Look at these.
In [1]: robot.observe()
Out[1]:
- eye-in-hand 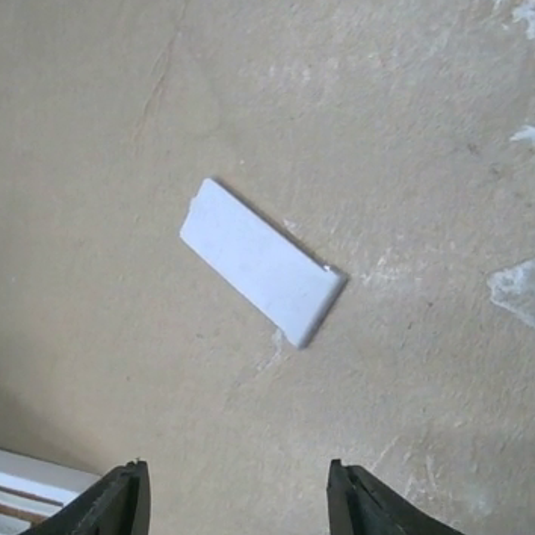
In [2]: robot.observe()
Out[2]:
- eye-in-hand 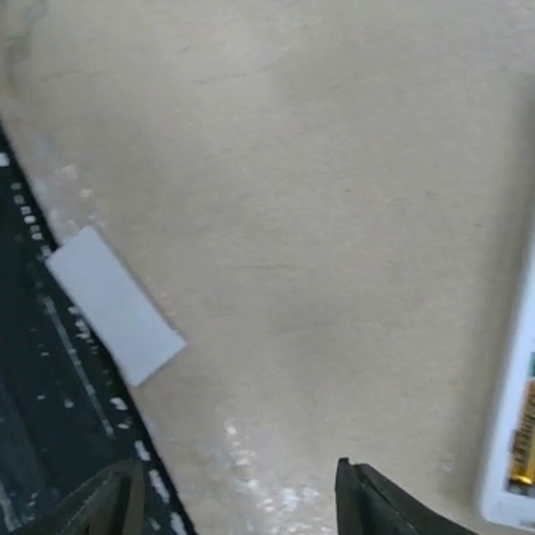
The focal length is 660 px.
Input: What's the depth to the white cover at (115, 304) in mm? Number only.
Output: 253
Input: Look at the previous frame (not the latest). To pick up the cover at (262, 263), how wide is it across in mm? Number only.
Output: 24
